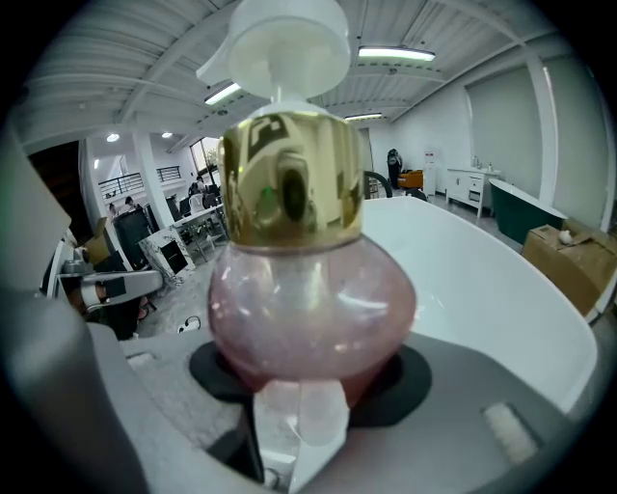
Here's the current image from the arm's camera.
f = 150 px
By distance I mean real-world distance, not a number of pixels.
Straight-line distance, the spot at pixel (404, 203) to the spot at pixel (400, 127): 5.53 m.
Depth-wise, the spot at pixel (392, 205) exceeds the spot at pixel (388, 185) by 0.64 m.
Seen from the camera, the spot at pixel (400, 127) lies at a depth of 3.95 m.
